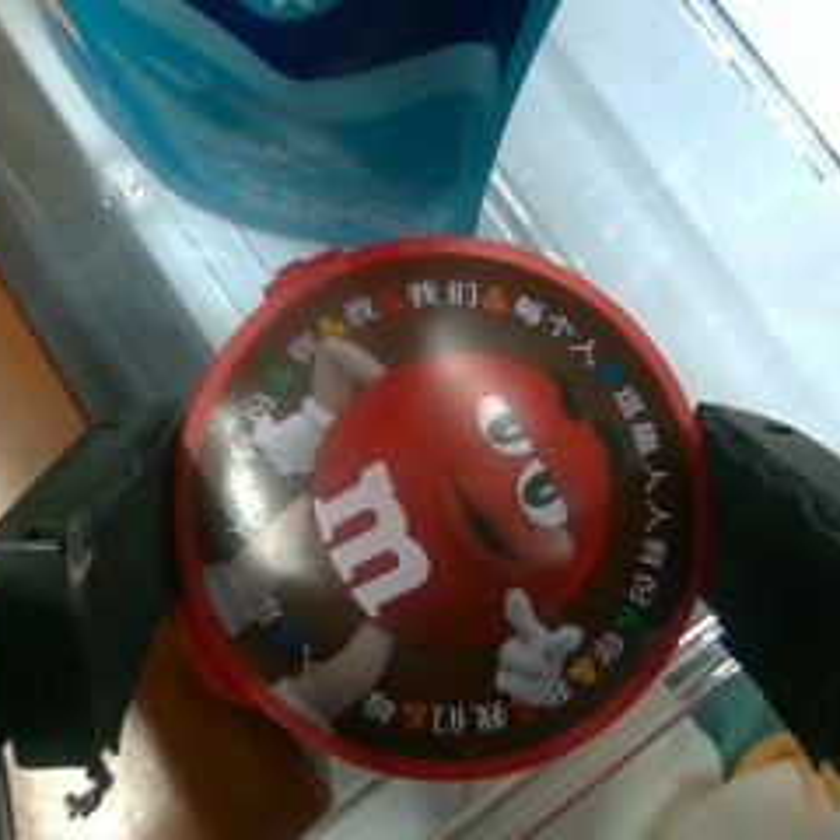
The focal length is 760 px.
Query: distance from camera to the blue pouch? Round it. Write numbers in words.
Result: ten centimetres
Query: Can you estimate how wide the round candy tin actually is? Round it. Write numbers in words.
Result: six centimetres
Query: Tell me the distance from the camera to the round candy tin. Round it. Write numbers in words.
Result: eight centimetres
